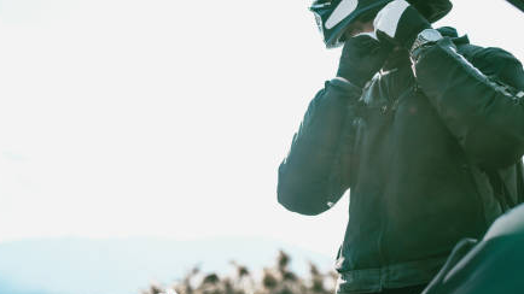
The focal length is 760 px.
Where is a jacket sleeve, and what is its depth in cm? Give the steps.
Position in the image: (320, 152)
Edge pixels: (300, 212), (343, 80)
Size in the image = √((343 − 300)² + (212 − 80)²) = 139 px
Physical size ≈ 29.9 cm
Distance from the camera = focal length × physical size / size in the image = 760 × 29.9 / 139 = 163.5 cm
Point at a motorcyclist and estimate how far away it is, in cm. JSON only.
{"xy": [401, 117], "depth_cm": 154.8}
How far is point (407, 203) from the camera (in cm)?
147.7
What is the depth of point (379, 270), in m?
1.475
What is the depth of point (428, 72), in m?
1.447
